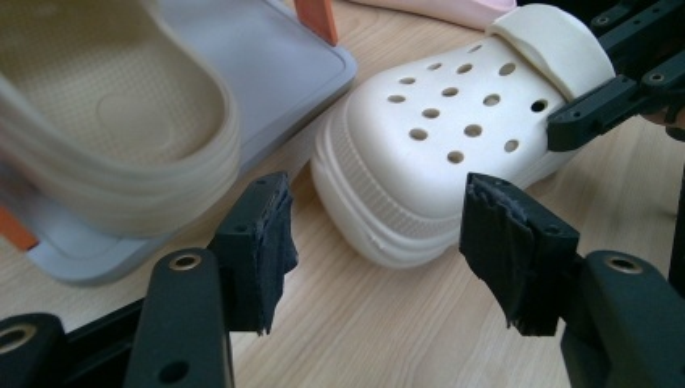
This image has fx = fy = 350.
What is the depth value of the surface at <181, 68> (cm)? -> Maybe 16.8 cm.
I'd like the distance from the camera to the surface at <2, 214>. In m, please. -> It's about 0.141 m away.
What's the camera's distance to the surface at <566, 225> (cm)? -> Maybe 7.3 cm.
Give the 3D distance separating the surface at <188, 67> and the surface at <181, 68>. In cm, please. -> I get 0.4 cm.
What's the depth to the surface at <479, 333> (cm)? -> Close to 21.0 cm.
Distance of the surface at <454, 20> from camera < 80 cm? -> yep
